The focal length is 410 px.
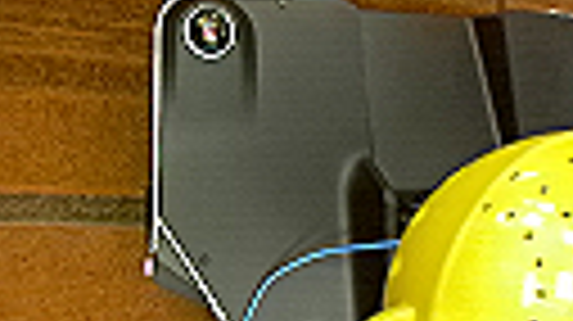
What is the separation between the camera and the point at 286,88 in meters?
0.453

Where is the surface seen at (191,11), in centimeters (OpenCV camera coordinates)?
(-10.1, -15.9, 43.9)

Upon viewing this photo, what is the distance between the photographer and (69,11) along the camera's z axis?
2.208 ft

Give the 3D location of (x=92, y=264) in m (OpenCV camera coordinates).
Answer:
(-0.316, 0.169, 0.661)

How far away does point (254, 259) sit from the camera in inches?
16.44

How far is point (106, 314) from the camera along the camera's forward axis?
0.661 metres

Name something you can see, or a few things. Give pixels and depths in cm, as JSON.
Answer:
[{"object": "yellow bowl", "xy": [539, 259], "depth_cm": 14.3}]

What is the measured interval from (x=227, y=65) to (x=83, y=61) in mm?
359

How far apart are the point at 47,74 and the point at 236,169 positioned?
17.05 inches

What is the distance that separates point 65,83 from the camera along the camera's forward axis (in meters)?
0.666

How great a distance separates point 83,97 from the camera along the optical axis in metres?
0.670

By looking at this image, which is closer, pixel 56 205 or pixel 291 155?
pixel 291 155

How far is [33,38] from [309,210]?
54.7 cm

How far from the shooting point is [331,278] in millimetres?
428

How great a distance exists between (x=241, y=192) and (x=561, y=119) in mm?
411

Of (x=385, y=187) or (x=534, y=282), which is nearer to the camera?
(x=534, y=282)

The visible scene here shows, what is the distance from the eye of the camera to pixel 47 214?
652 millimetres
